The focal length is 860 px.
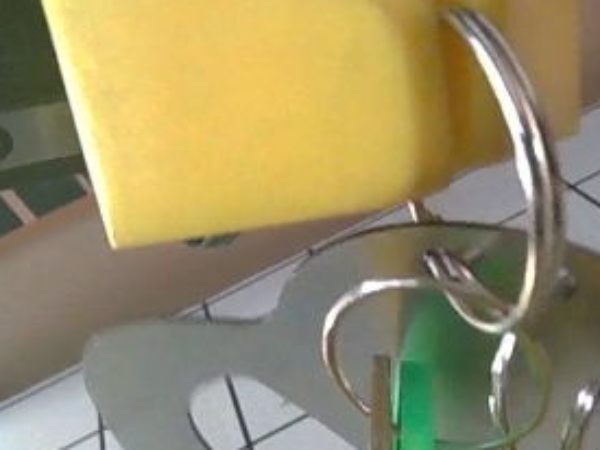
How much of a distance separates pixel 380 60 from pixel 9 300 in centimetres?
74.4

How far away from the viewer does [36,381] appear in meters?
0.785

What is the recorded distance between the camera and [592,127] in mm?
729

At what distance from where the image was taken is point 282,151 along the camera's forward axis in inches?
2.61

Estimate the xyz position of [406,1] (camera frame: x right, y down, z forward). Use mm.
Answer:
(7, -15, 57)

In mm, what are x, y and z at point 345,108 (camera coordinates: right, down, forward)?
(3, -8, 62)

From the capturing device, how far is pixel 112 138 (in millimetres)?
75

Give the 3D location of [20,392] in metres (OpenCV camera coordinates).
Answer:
(-0.247, 0.150, 0.786)

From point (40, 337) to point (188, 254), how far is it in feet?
0.486

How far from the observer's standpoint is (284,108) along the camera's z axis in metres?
0.064

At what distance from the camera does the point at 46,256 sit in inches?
29.46

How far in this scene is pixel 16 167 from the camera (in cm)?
14.1

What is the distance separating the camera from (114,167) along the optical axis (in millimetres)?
76

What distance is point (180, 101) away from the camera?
6.9 cm
